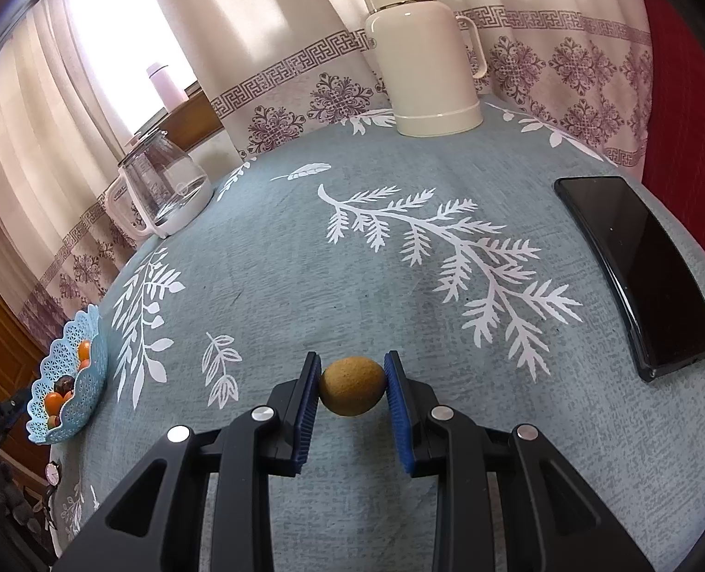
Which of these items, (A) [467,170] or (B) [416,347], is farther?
(A) [467,170]

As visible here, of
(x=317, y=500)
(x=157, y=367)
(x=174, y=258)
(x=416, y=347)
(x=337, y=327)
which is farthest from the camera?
(x=174, y=258)

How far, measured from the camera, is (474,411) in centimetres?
10.6

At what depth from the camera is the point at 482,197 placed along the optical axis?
0.197 meters

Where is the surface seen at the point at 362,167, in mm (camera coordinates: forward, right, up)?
(299, 11, 133)

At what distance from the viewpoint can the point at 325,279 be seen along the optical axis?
19.9 centimetres

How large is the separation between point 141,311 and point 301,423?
0.339 meters

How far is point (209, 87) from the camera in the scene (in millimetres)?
419

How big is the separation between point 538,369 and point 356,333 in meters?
0.099

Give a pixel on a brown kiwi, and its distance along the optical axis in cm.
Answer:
(352, 386), 10.5 cm

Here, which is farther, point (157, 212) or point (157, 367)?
point (157, 212)

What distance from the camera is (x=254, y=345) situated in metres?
0.181

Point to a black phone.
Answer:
(632,273)

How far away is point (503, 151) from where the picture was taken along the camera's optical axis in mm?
231

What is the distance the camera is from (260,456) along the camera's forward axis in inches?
2.49

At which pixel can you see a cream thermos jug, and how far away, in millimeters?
(428, 66), 249 millimeters

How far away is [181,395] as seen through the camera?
175 millimetres

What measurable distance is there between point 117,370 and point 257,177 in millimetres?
362

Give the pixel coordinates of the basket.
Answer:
[93,352]

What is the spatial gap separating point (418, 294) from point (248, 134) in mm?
547

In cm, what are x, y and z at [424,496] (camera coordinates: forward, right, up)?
(8.8, 2.9, -8.4)
